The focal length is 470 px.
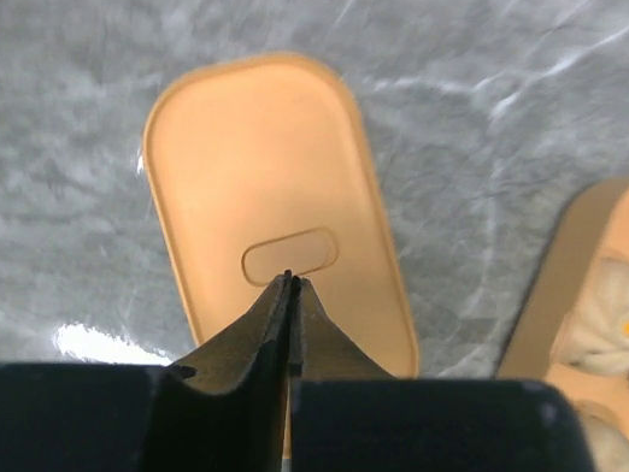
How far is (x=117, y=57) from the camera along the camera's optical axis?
221mm

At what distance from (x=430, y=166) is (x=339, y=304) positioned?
0.084 m

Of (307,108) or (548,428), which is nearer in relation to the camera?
(548,428)

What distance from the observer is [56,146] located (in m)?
0.219

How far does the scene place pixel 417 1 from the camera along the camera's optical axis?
238mm

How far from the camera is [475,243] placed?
0.246 metres

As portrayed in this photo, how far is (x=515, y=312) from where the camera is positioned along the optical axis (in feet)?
0.823

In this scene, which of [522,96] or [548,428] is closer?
[548,428]

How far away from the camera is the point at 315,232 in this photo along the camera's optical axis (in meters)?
0.230

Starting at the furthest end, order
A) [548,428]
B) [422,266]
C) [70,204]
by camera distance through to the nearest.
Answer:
1. [422,266]
2. [70,204]
3. [548,428]

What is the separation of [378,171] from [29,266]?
0.572 ft

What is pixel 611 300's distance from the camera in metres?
0.215

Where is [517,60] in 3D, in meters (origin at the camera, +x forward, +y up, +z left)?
(0.246, 0.092, -0.107)

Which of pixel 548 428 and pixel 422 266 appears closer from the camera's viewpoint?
pixel 548 428

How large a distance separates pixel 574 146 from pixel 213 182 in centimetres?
19.0

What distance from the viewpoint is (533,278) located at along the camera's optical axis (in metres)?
0.252

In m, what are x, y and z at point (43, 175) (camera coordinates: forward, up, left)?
(0.219, 0.029, 0.127)

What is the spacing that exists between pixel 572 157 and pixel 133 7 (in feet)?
0.777

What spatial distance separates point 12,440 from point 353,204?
0.206 metres

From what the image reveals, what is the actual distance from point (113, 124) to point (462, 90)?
0.572ft

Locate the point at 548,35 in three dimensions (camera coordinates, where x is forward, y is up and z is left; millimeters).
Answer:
(247, 106, -124)

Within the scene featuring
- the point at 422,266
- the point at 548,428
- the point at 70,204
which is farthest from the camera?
the point at 422,266

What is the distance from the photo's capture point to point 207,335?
0.737 feet
